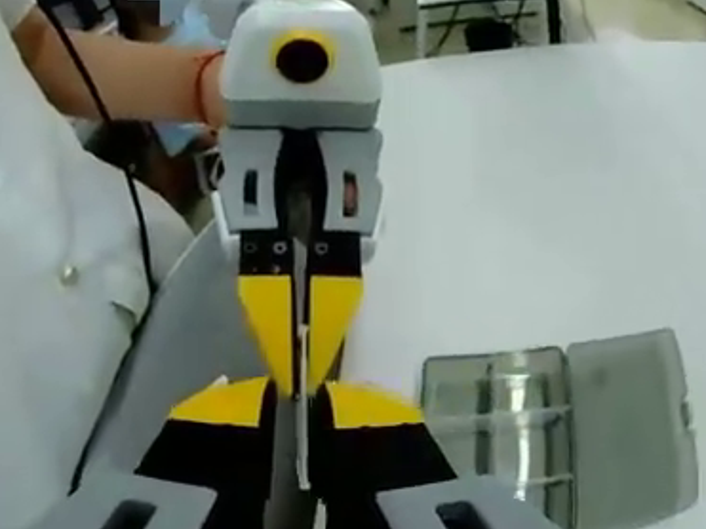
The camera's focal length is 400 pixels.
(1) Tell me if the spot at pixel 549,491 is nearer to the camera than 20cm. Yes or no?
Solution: No
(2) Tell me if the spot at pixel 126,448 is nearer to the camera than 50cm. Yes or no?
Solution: Yes
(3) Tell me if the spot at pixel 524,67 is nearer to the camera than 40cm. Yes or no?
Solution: No
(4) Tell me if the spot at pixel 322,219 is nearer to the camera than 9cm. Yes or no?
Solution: No
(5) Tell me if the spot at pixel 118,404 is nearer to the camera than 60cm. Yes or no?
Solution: Yes
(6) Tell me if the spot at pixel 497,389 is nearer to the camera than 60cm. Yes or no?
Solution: Yes
